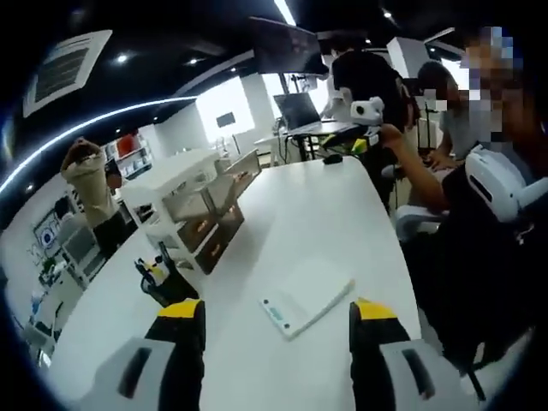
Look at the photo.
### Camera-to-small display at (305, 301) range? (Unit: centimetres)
26.1

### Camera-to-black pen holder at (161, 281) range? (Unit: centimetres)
25.1

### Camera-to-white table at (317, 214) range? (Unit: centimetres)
46.0

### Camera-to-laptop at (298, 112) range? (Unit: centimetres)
89.3

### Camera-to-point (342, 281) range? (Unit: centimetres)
27.6

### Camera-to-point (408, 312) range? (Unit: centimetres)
18.4

